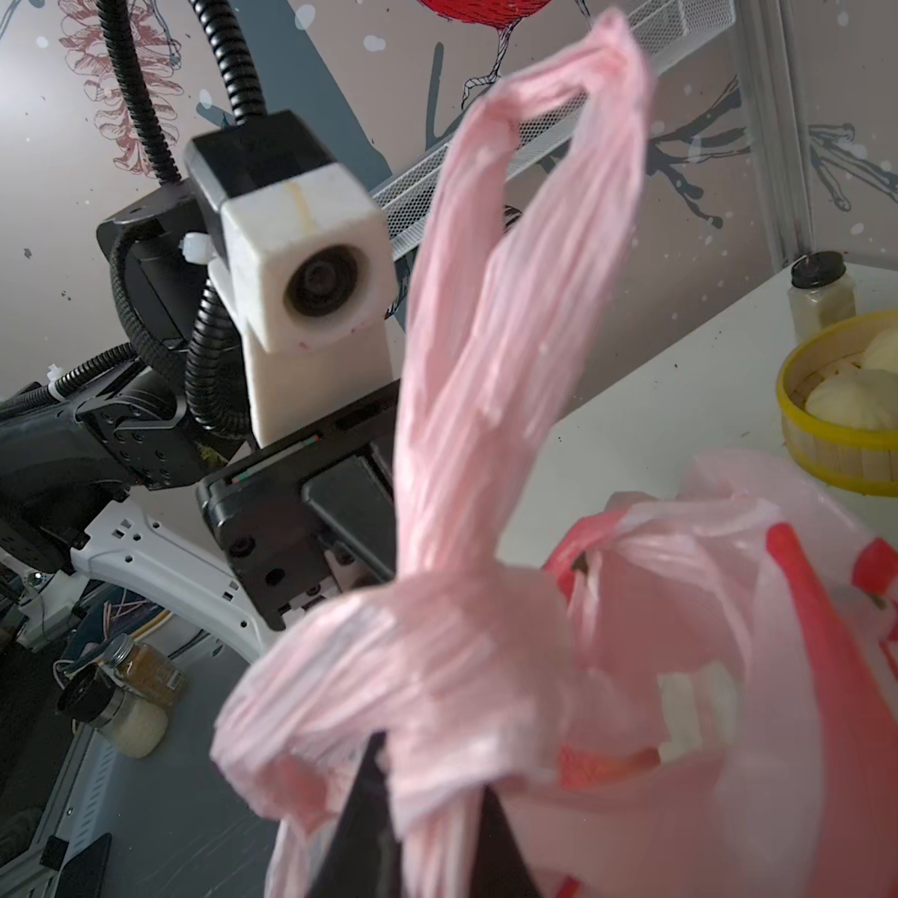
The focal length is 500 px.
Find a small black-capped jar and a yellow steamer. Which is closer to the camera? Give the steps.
Small black-capped jar: at (821, 301), depth ≈ 50.5 cm
Yellow steamer: at (892, 458), depth ≈ 39.9 cm
Comparison: 39.9 < 50.5
Answer: yellow steamer
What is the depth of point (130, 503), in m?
0.443
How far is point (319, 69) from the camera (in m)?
0.561
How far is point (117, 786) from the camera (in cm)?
66.8
